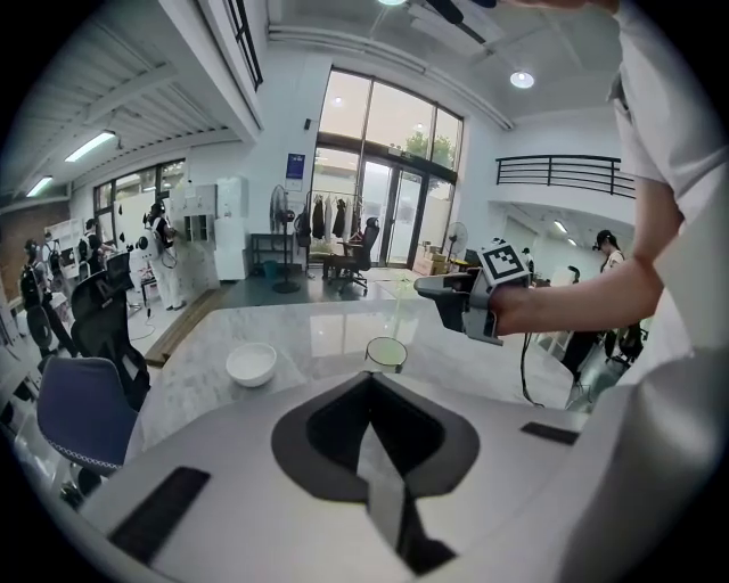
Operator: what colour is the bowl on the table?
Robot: white
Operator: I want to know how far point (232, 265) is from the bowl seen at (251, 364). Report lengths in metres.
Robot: Roughly 2.78 m in a straight line.
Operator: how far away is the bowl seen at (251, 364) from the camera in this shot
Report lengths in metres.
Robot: Close to 0.28 m.
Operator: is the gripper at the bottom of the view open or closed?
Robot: open
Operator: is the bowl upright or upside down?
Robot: upright
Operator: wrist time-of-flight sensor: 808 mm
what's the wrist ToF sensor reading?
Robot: The wrist time-of-flight sensor reads 808 mm.
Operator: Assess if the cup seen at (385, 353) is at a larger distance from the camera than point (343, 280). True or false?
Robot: False.
